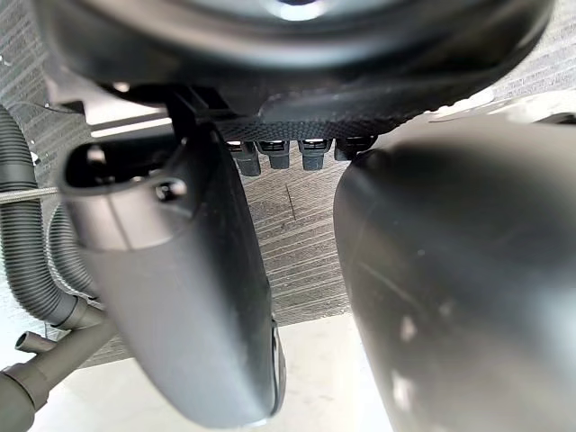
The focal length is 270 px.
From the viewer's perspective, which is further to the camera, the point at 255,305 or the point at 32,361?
the point at 32,361

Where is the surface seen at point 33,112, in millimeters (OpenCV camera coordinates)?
(-690, -286, 717)

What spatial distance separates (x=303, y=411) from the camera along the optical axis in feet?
1.57

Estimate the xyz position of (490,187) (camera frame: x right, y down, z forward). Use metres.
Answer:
(0.045, -0.007, 0.062)

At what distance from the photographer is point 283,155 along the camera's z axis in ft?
0.43

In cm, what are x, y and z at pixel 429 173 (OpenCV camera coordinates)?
(3.7, -1.3, 7.3)

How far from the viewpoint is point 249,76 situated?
0.154 feet

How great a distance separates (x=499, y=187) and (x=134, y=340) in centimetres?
8.1

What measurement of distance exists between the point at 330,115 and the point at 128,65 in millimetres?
43

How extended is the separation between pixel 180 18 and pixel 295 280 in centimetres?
71.5

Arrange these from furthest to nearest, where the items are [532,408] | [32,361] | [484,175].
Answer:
[32,361] → [484,175] → [532,408]

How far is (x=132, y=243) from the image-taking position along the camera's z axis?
40 millimetres

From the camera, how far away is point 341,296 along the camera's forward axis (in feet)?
2.33

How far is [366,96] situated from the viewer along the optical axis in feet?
0.18

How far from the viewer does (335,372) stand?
1.757 feet

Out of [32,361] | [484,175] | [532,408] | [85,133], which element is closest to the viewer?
[532,408]

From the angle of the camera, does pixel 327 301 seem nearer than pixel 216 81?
No

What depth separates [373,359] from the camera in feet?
0.24

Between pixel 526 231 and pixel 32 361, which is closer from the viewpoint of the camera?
pixel 526 231

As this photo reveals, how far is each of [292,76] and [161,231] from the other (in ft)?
0.11

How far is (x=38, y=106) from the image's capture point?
711mm

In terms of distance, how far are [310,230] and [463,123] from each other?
0.59 meters

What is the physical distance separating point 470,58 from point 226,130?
0.06m
